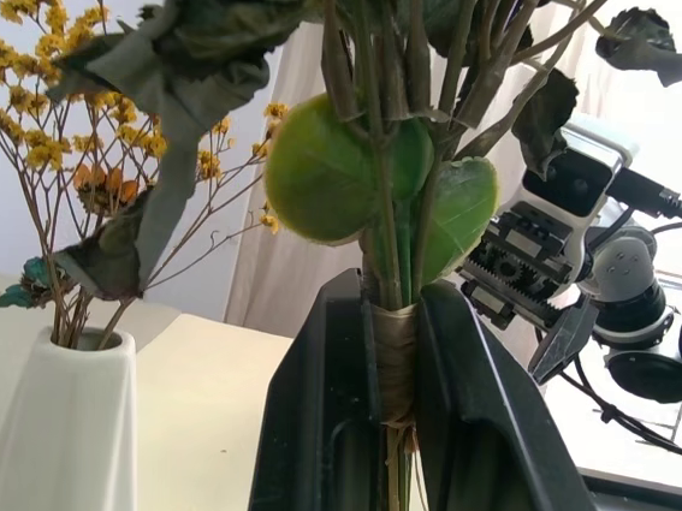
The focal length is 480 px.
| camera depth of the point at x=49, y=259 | 20.6 cm |
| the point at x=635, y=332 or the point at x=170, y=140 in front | the point at x=170, y=140 |
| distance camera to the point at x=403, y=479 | 8.7 cm |
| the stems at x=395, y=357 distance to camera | 8.0 cm |
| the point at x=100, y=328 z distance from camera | 22.9 cm |
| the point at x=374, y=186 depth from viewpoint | 7.5 cm |
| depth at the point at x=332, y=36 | 7.1 cm |
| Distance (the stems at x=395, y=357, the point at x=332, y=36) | 5.2 cm |
